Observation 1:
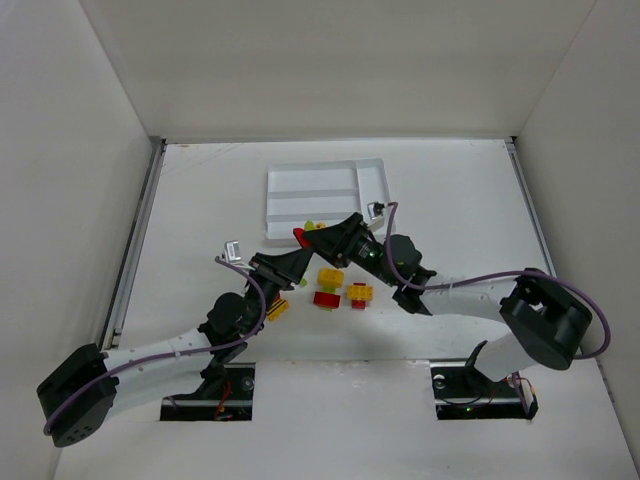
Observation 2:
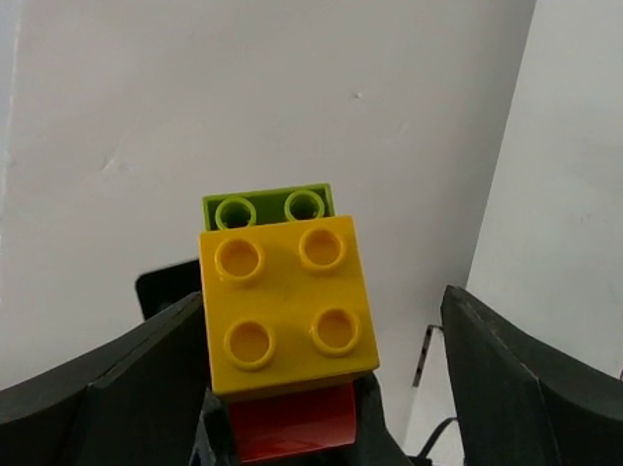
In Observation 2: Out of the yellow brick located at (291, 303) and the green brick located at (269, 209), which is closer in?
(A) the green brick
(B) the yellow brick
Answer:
(B) the yellow brick
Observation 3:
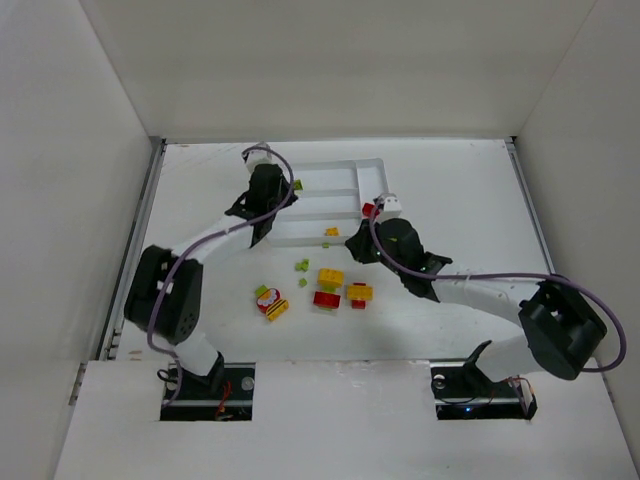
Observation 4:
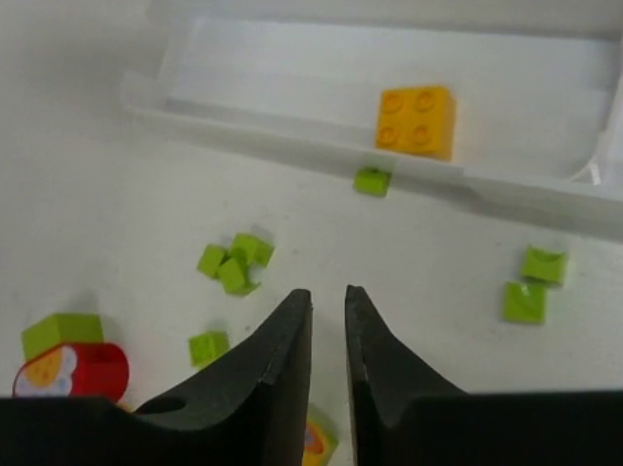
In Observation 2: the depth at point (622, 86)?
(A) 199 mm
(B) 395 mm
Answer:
(B) 395 mm
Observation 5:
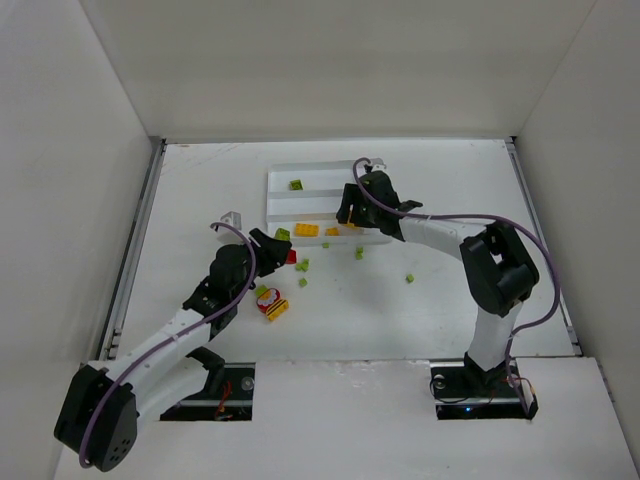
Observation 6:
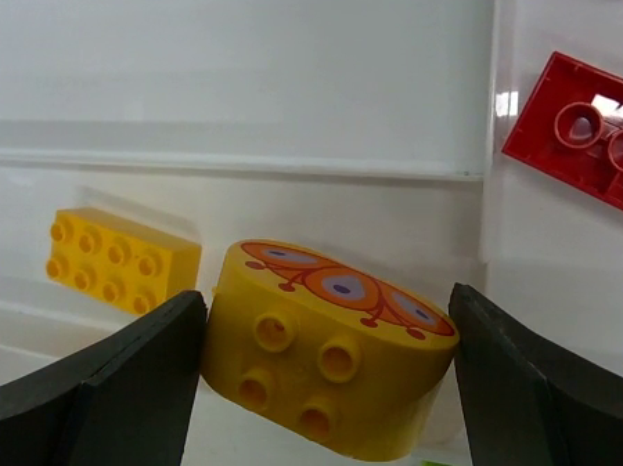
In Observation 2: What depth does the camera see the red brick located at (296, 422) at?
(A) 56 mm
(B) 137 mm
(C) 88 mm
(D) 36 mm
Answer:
(B) 137 mm
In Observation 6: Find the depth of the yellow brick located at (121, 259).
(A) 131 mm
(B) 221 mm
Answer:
(B) 221 mm
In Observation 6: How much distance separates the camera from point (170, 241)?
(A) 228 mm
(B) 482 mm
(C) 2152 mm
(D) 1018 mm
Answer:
(A) 228 mm
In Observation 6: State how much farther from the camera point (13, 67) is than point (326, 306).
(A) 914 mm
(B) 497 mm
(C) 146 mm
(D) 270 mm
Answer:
(C) 146 mm
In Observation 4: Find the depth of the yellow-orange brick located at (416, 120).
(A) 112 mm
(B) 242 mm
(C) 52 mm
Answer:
(B) 242 mm
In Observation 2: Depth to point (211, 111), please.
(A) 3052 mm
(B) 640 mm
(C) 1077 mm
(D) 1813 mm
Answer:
(B) 640 mm
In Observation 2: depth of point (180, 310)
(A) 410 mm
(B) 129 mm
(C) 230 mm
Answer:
(B) 129 mm
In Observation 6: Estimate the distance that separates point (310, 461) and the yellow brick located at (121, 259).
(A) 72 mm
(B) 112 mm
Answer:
(B) 112 mm
